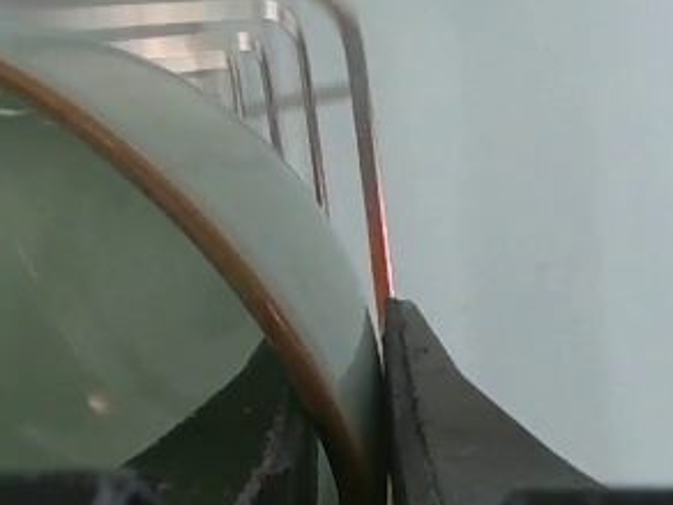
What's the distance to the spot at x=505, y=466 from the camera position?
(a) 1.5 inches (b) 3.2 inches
b
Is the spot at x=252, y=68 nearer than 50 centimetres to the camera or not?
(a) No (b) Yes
b
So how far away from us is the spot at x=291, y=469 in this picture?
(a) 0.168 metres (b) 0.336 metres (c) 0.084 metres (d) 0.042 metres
c
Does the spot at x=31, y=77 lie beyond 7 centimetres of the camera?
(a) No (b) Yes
b
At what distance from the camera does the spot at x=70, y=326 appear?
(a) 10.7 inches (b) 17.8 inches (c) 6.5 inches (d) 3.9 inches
c
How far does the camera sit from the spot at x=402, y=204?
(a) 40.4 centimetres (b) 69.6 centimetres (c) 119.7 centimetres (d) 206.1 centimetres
a
